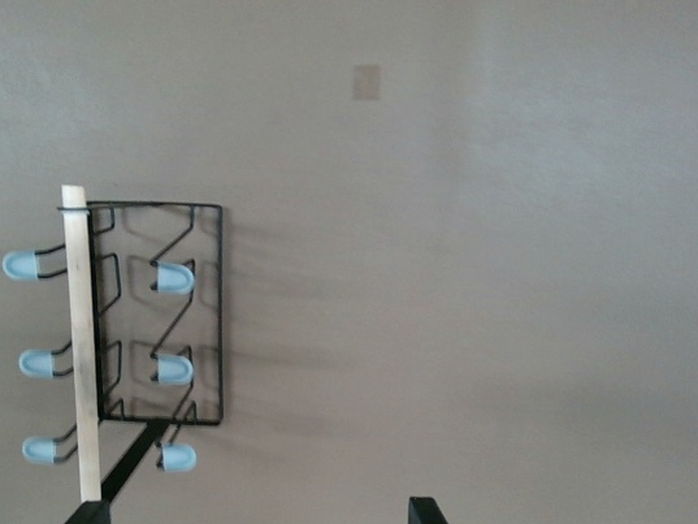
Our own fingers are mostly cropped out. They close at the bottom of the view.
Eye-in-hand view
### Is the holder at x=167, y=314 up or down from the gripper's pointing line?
up

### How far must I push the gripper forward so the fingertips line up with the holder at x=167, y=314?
347 millimetres

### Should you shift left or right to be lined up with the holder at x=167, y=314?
left

